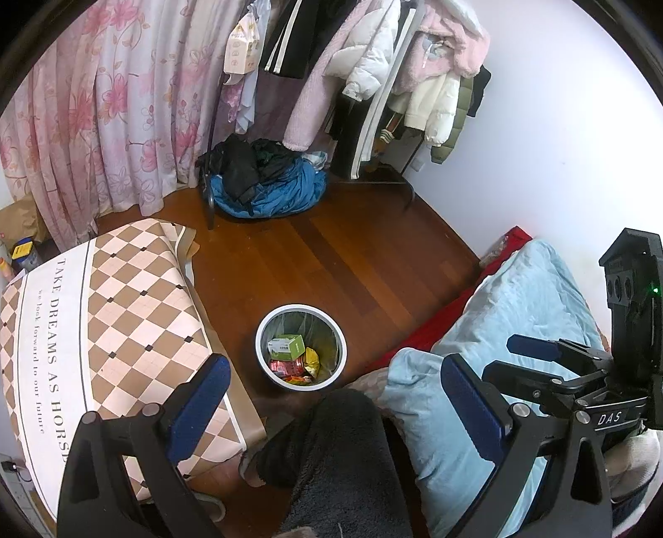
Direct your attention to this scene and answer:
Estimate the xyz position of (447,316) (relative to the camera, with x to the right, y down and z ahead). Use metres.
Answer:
(0.457, 0.184, 0.920)

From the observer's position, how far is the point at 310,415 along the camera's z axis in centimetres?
41.5

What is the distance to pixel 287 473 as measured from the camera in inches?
15.74

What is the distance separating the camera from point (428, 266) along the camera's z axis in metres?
1.508

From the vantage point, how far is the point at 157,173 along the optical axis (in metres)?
0.937

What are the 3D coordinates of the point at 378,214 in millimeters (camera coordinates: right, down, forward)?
(307, -361, 1653)

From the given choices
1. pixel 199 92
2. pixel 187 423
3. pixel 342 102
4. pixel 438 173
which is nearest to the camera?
pixel 187 423

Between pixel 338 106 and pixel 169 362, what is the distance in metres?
1.480

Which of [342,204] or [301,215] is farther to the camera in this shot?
[342,204]

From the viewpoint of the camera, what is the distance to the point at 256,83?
836 mm

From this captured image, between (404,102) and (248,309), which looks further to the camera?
(404,102)

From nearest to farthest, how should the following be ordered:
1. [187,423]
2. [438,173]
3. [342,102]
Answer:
[187,423] → [342,102] → [438,173]

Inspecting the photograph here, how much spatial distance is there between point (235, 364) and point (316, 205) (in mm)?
1016

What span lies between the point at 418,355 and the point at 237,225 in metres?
1.037

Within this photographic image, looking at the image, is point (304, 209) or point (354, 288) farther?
point (304, 209)

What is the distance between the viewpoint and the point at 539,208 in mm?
1204

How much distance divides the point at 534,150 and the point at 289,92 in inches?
59.10

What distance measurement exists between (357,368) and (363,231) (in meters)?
0.822

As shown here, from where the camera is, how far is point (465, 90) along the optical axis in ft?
3.124

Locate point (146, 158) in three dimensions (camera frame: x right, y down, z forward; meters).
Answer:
(-0.799, -0.488, 0.819)

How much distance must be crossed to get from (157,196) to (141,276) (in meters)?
0.826

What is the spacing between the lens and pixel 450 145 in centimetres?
121.4

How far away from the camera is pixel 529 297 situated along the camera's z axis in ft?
2.186
